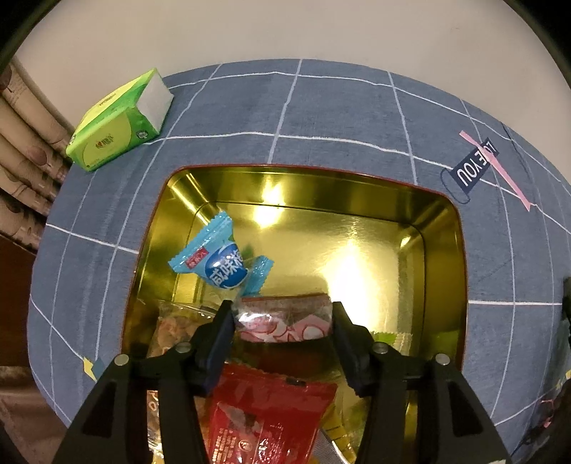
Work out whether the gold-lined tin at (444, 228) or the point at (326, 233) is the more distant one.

That's the point at (326, 233).

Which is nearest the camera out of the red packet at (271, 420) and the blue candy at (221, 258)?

The red packet, it seems.

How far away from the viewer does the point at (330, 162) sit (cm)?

Its depth is about 16.4 cm.

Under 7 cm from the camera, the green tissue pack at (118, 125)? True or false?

False.

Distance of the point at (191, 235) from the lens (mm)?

Approximately 149 mm.

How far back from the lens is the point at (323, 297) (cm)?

The depth is 10.4 cm.

